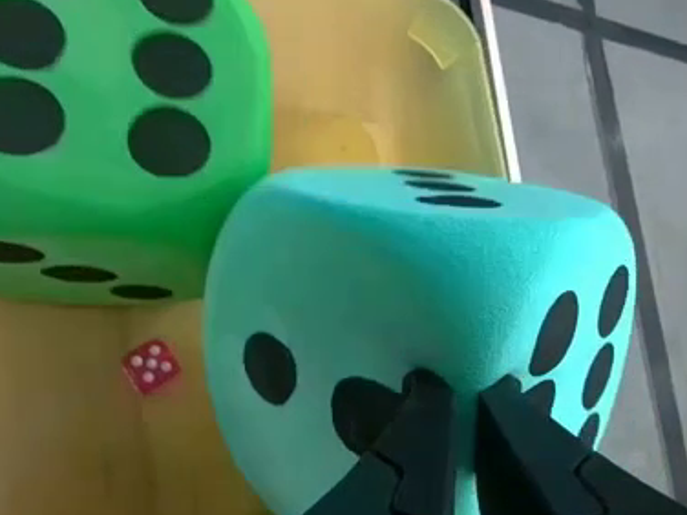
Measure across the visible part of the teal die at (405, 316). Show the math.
Actual span ≈ 9.9 cm
Endpoints: (206, 368), (632, 258)
Span in pixels = sqrt((632 - 206)^2 + (368 - 258)^2) = 440 px
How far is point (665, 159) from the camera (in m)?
1.780
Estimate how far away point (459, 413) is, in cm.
9.5
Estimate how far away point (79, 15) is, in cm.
12.0
